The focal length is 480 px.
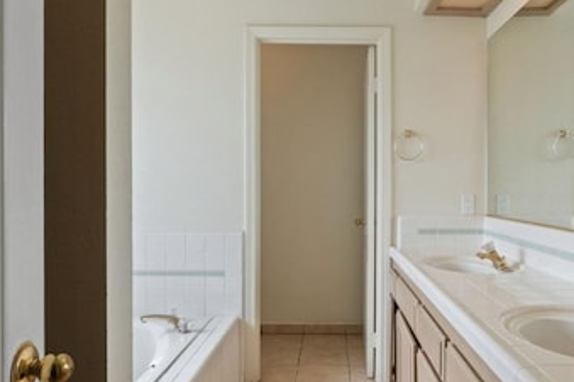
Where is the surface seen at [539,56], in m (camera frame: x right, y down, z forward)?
(1.20, -0.64, 2.17)

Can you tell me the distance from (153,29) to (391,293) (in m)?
2.13

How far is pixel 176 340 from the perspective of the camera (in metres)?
2.59

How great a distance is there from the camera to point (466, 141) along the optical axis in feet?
9.20

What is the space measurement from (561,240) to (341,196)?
232 centimetres

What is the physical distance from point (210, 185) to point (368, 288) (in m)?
1.22

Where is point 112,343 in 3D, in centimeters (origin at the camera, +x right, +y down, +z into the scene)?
(-38, 34, 111)

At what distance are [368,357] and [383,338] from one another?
0.27 meters

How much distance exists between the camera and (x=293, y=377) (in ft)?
10.2

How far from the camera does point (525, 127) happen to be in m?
2.30

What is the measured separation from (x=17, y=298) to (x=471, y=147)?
8.51ft

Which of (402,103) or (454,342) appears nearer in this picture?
(454,342)

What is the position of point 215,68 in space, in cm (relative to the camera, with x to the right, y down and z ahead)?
(-42, -75, 297)

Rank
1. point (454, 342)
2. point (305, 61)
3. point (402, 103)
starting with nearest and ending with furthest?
point (454, 342), point (402, 103), point (305, 61)

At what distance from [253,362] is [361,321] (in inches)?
50.8

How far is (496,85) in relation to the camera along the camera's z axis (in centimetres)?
263

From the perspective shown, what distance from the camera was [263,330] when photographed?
4.07m

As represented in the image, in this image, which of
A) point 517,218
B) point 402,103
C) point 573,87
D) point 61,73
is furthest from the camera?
point 402,103

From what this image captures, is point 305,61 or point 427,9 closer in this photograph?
point 427,9

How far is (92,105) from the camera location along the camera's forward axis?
104 centimetres

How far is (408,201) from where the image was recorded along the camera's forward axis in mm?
2850

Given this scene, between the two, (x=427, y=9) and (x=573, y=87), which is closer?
(x=573, y=87)

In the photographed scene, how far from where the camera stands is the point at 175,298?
3.02 metres
